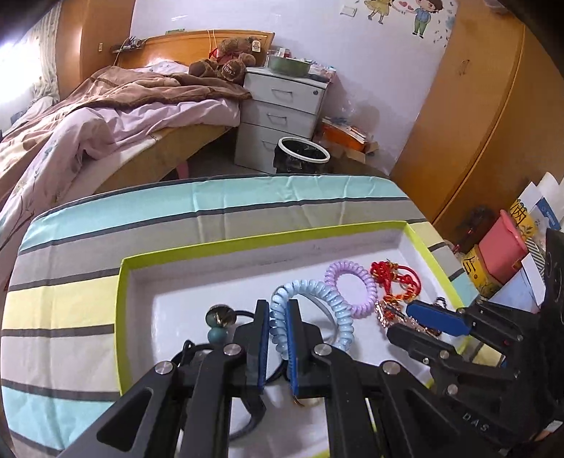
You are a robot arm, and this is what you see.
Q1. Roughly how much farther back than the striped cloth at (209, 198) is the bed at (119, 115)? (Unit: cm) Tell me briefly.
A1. By about 26.8 centimetres.

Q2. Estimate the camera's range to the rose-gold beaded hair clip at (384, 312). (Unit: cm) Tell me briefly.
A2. It's roughly 16.6 centimetres from the lens.

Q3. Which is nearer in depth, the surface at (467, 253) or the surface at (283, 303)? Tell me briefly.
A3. The surface at (283, 303), I think.

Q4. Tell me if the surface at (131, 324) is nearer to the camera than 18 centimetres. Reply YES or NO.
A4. YES

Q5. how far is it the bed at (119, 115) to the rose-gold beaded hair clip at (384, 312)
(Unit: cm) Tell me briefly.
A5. Around 81.6 centimetres, point to point.

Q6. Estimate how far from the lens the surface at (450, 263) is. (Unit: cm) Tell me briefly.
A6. The camera is 25.1 centimetres from the surface at (450, 263).

